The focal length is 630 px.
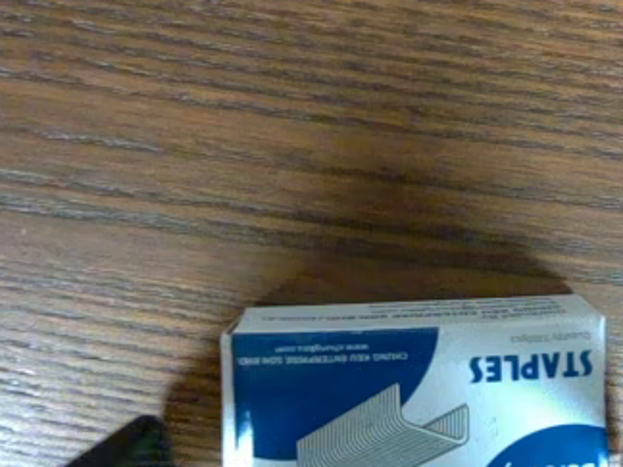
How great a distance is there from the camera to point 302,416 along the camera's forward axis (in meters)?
0.08

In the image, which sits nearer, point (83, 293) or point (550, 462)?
point (550, 462)

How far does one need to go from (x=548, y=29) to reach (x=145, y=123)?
0.205 feet

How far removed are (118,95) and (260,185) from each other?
2.5 centimetres

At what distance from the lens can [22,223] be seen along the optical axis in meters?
0.10

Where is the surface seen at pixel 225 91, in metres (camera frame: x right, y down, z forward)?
(-0.012, -0.021, 0.096)

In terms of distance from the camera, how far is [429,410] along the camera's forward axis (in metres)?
0.08

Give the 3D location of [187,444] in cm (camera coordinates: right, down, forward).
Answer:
(-1.9, 3.4, 10.4)

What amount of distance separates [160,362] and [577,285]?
0.220ft

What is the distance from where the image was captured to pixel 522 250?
94 mm

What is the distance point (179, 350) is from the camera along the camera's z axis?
10.2 centimetres

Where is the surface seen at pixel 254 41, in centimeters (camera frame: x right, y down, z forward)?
(-0.8, -2.9, 9.5)

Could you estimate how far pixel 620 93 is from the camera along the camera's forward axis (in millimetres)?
90

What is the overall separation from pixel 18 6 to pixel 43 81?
11 millimetres

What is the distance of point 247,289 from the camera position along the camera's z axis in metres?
0.10

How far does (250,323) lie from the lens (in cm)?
9.1

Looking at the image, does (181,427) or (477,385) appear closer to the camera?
(477,385)

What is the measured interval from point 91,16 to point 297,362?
59 mm

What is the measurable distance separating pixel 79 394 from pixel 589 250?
0.08 metres

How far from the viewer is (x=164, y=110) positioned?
0.10 meters
